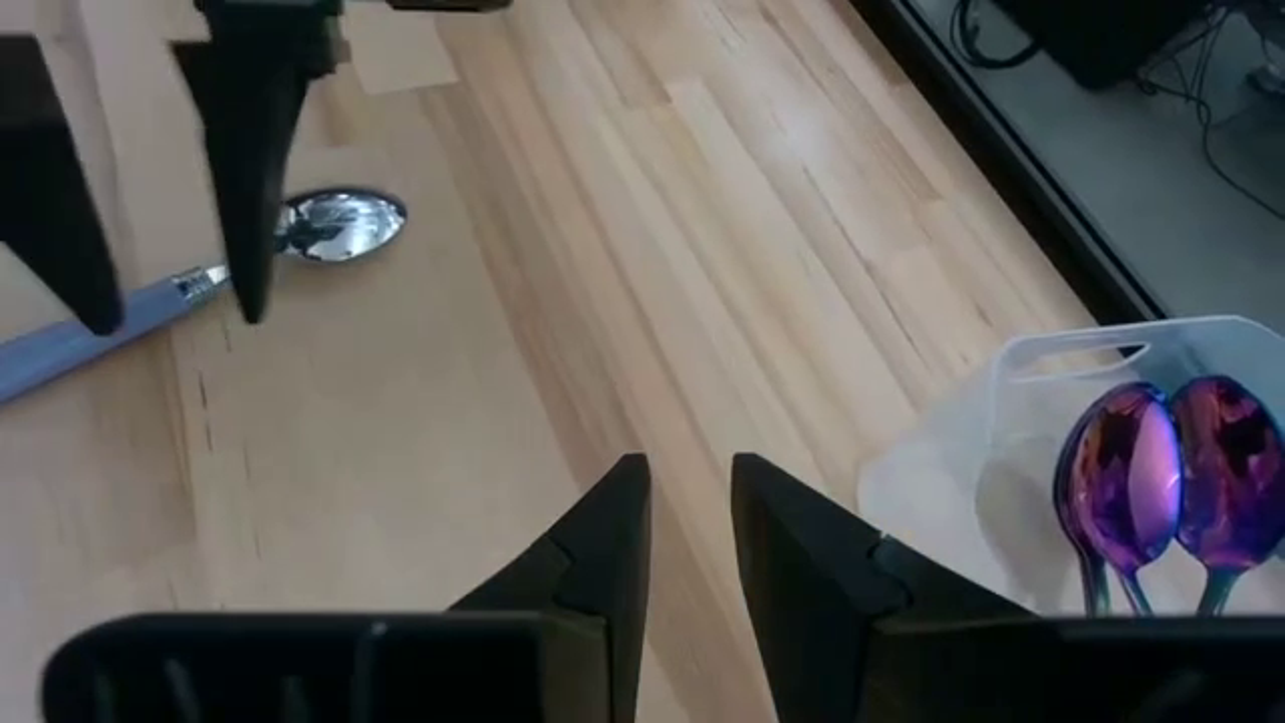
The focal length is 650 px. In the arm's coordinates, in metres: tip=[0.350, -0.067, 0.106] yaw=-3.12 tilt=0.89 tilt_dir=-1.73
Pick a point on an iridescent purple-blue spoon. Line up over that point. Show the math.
Iridescent purple-blue spoon: at (1127, 464)
Going straight down, the gripper lands at: (590, 597)
Error right in the picture ≈ 0.182 m
Error up in the picture ≈ 0.044 m
Picture right, in the arm's axes = (cos(yaw), sin(yaw)) = (cos(-3.12), sin(-3.12)) = (-1.000, -0.022)
Picture up, in the arm's axes = (-sin(yaw), cos(yaw)) = (0.022, -1.000)
Move = error right × picture right + error up × picture up = 0.182 × (-1.000, -0.022) + 0.044 × (0.022, -1.000) = (-0.181, -0.048) m
New position = tip + move = (0.350, -0.067) + (-0.181, -0.048) = (0.169, -0.115) m
Length of the move = √((-0.181)² + (-0.048)²) = 0.187 m
Lined up before the move (within 0.02 m)? 0.187 ≥ 0.02, so no
